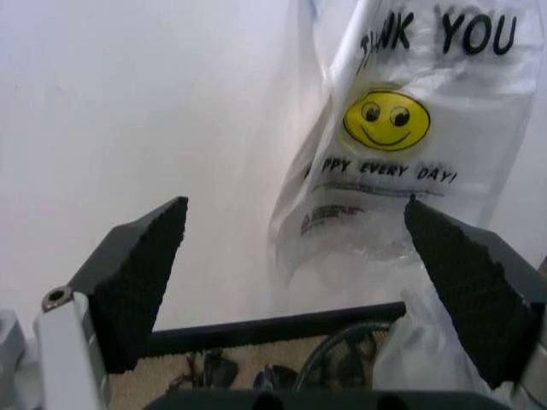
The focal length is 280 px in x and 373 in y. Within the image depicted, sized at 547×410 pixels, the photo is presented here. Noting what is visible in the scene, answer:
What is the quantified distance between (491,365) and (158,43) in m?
0.351

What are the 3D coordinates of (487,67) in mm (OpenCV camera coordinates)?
(251, -122, 326)

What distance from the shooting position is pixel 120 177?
37.6 centimetres

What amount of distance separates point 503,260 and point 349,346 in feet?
1.802

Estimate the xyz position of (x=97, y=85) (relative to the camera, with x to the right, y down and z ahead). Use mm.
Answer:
(-206, -106, 324)

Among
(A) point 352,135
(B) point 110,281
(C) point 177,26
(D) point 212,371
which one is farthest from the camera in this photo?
(D) point 212,371

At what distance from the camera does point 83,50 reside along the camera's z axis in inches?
12.07

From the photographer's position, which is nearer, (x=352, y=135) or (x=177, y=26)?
(x=177, y=26)

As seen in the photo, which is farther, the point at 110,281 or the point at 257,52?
the point at 257,52

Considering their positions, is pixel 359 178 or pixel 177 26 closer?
pixel 177 26

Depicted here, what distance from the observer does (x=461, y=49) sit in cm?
32.2

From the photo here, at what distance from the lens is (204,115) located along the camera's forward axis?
0.359 metres

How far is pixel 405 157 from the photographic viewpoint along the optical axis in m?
0.386

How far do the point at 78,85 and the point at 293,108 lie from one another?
0.853 ft

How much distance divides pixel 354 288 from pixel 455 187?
0.235 m

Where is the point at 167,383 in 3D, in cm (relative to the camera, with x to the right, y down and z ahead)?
(-19.3, 23.9, 50.1)

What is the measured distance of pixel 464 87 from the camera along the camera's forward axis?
33.9 centimetres

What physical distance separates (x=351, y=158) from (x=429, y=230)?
11.57 inches

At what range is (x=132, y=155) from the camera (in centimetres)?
36.6

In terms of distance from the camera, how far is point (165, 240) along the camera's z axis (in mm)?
104

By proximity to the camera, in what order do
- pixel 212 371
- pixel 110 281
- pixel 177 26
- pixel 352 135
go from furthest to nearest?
pixel 212 371
pixel 352 135
pixel 177 26
pixel 110 281

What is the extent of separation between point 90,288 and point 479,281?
0.370ft

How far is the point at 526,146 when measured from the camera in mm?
472
